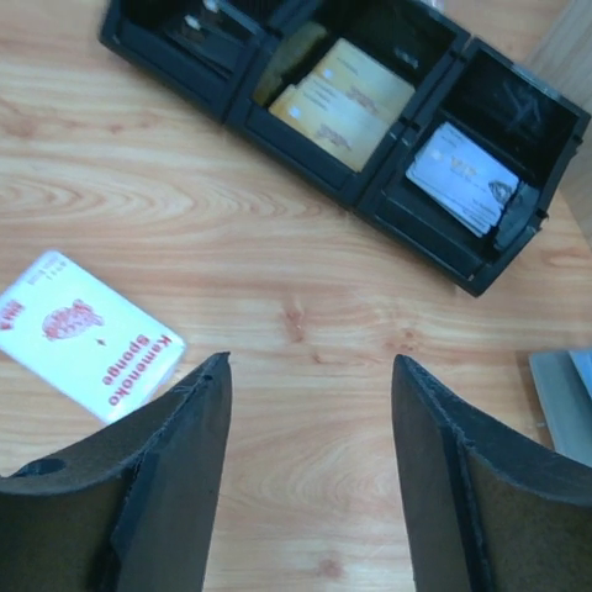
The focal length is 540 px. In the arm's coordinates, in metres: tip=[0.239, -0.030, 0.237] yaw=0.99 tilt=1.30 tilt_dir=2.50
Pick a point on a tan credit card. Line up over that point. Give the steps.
Tan credit card: at (369, 83)
Where the gripper would land: (240, 457)
Gap right in the image ≈ 0.096 m
Gap up in the image ≈ 0.333 m
Image right, in the arm's axes = (cos(yaw), sin(yaw)) = (cos(0.99), sin(0.99)) = (0.549, 0.836)
Image up, in the arm's axes = (-sin(yaw), cos(yaw)) = (-0.836, 0.549)
Move = gap right · image right + gap up · image up = 0.096 · (0.549, 0.836) + 0.333 · (-0.836, 0.549) = (-0.226, 0.263) m
New position = tip + move = (0.239, -0.030) + (-0.226, 0.263) = (0.013, 0.233) m
Length of the move = √((-0.226)² + 0.263²) = 0.347 m
Lined up before the move (within 0.02 m)? 0.347 ≥ 0.02, so no
